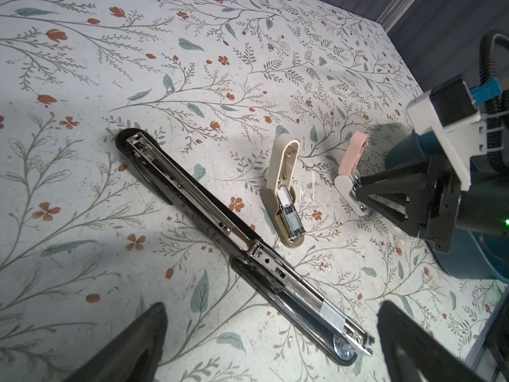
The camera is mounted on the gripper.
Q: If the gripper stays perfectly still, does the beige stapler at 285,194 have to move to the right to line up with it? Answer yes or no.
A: no
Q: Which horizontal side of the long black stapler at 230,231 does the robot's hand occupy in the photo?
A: right
